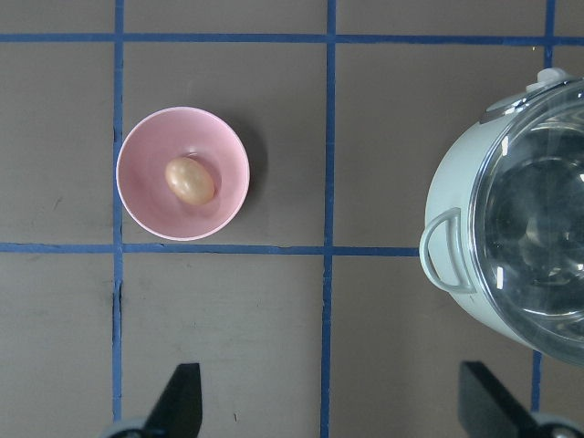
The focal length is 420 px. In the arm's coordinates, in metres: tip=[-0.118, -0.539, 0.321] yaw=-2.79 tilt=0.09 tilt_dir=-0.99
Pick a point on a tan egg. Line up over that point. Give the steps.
Tan egg: pixel (189, 180)
Spot straight below the gripper: (311, 267)
Gap right in the image ≈ -0.132 m
Gap up in the image ≈ 0.099 m
Image right, in the arm's axes = (cos(yaw), sin(yaw)) = (cos(-2.79), sin(-2.79)) = (-0.939, -0.344)
Image up, in the arm's axes = (-sin(yaw), cos(yaw)) = (0.344, -0.939)
Move = gap right × image right + gap up × image up = -0.132 × (-0.939, -0.344) + 0.099 × (0.344, -0.939) = (0.158, -0.048) m
Goal = tip + move = (-0.118, -0.539) + (0.158, -0.048) = (0.040, -0.587) m
Distance to move = √(0.158² + (-0.048)²) = 0.165 m
Lined up to begin with (within 0.02 m)? 0.165 ≥ 0.02, so no
